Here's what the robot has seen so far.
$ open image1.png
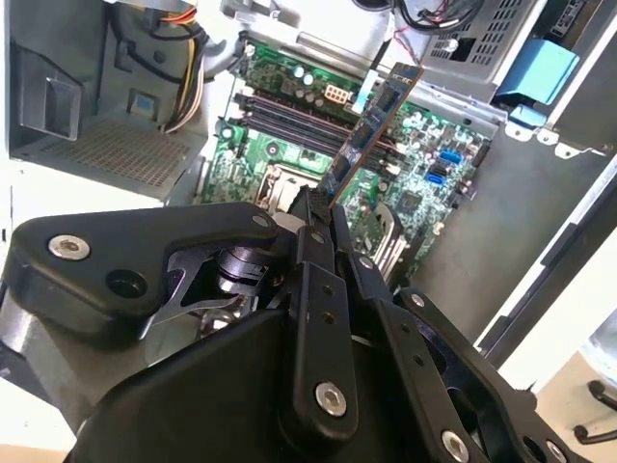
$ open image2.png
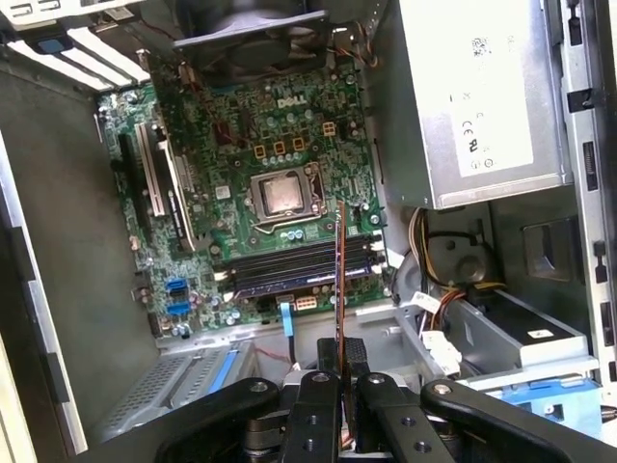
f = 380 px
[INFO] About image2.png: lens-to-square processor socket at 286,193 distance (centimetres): 36
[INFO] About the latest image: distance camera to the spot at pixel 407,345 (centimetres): 36
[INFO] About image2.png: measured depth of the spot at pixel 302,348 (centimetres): 40
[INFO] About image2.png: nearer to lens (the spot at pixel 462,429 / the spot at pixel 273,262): spot at pixel 462,429
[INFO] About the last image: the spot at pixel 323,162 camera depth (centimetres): 36
